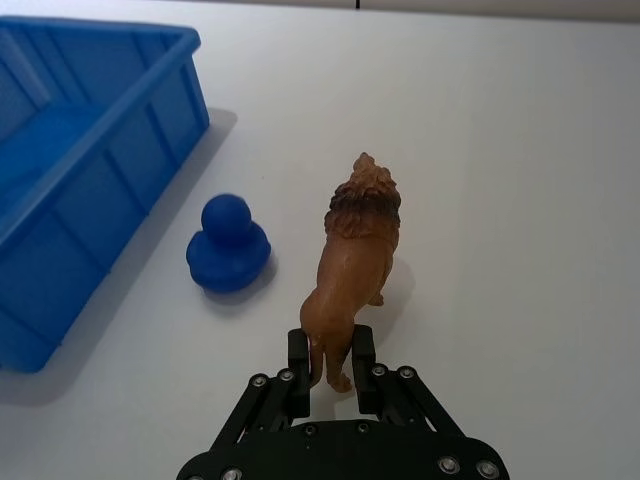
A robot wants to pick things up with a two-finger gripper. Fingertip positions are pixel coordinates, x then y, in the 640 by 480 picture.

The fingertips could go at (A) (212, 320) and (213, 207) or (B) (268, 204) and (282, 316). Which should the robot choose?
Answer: A

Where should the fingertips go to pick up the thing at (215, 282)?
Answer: [[165, 229], [296, 276]]

